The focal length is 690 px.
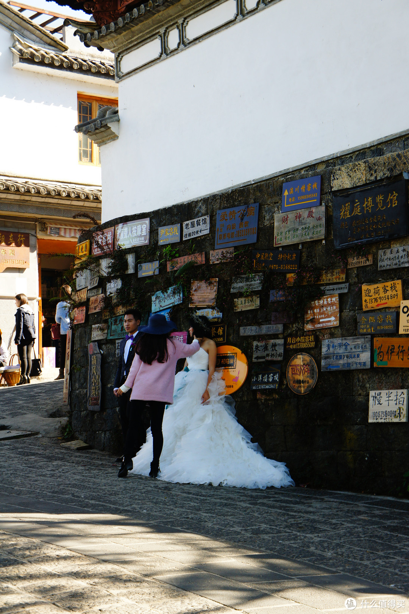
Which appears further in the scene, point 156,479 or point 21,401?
point 21,401

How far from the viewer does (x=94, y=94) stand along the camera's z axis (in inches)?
798

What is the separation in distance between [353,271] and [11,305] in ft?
42.9

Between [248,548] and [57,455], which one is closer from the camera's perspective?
[248,548]

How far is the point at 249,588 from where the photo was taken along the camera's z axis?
12.0ft

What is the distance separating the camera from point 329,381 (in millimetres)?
6863

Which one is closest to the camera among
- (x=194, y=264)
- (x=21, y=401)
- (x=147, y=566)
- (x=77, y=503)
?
(x=147, y=566)

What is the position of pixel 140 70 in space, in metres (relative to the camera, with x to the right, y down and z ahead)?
(-1.12, -4.14, 12.09)

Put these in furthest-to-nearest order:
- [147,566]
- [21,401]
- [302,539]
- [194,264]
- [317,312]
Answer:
[21,401] → [194,264] → [317,312] → [302,539] → [147,566]

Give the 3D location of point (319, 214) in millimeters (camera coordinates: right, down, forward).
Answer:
(1180, -945, 7059)

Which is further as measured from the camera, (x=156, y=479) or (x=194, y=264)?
(x=194, y=264)

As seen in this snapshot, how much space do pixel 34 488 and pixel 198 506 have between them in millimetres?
1658

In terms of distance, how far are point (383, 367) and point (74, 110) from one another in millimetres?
15910

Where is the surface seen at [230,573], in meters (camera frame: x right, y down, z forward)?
(0.15, 1.49, 3.86)

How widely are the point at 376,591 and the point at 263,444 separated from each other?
370 centimetres

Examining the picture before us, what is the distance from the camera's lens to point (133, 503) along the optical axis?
5.74m

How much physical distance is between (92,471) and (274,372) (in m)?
2.27

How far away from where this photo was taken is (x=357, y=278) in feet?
22.0

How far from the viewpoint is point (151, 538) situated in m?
4.51

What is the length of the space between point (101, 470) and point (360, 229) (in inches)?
151

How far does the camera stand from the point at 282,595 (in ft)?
11.8

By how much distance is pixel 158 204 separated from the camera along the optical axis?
1153cm

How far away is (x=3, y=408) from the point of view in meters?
12.3
